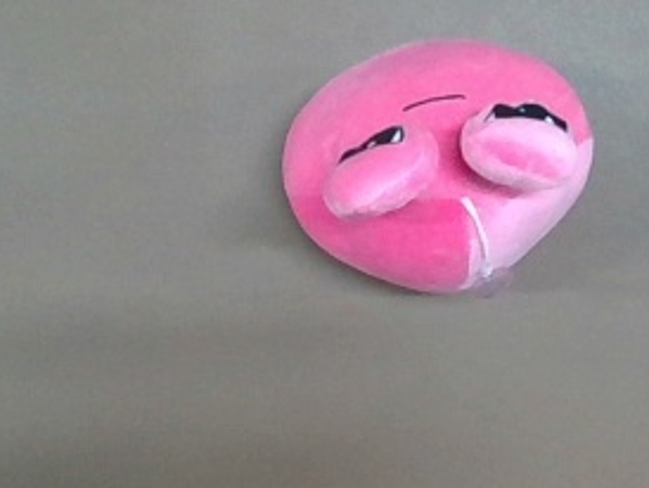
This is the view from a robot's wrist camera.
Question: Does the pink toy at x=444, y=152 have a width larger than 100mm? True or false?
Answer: true

